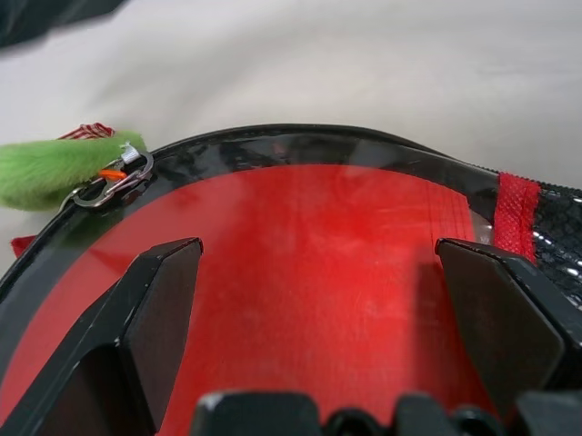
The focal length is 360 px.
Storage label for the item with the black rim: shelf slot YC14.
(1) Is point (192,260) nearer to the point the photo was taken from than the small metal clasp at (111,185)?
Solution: Yep.
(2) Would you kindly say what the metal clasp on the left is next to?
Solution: A fuzzy green item
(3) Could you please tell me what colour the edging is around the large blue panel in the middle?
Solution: The panel is red, not blue; its edging is black.
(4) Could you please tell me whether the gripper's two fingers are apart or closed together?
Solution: They are apart.
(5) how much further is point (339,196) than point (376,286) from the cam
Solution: Depth difference is 1.0 in.
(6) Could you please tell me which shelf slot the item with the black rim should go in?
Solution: Shelf slot YC14
